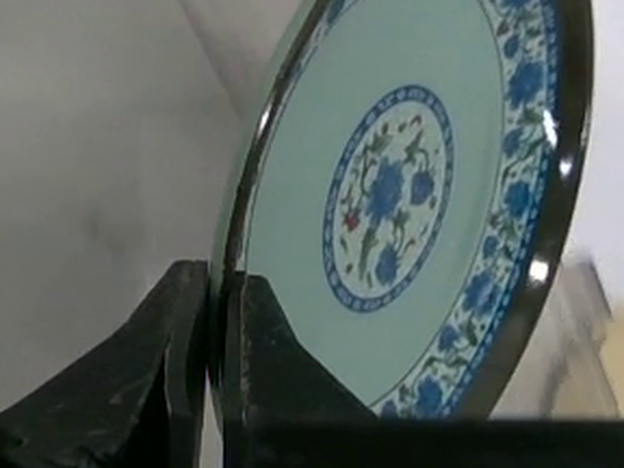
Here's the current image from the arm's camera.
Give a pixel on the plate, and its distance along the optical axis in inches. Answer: x=414, y=154, 7.8 in
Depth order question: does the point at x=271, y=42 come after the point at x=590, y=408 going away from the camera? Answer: no
